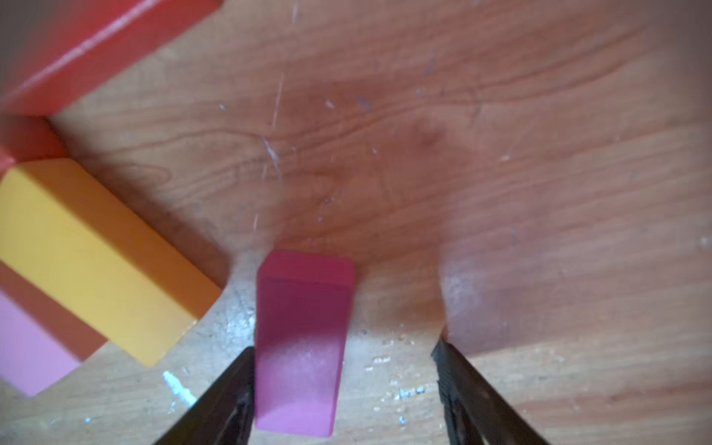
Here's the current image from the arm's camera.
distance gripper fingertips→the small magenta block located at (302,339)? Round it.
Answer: 1 inch.
